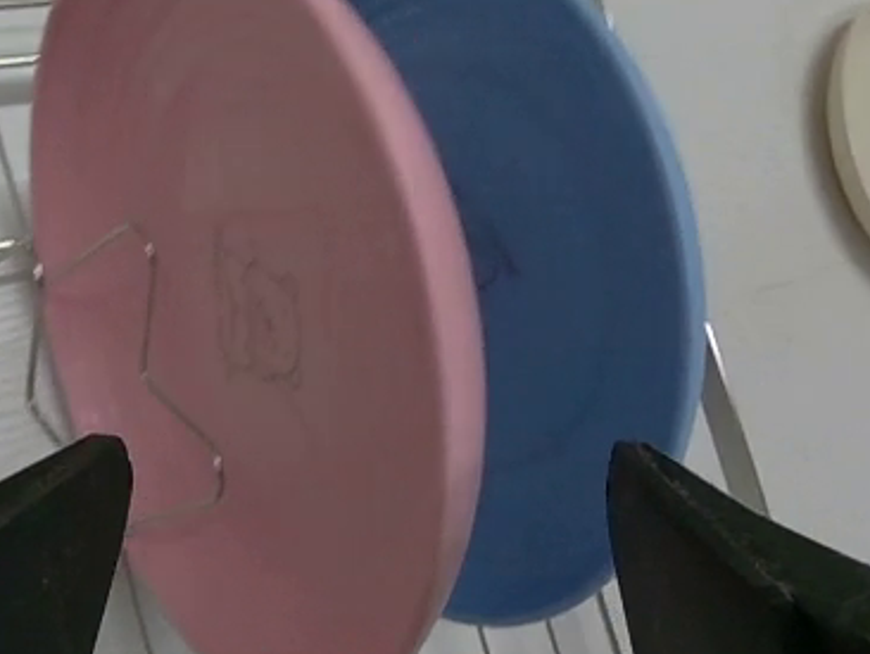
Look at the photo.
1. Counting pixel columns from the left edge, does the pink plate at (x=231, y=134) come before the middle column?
Yes.
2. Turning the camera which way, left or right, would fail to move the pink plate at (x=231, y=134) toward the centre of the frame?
Right.
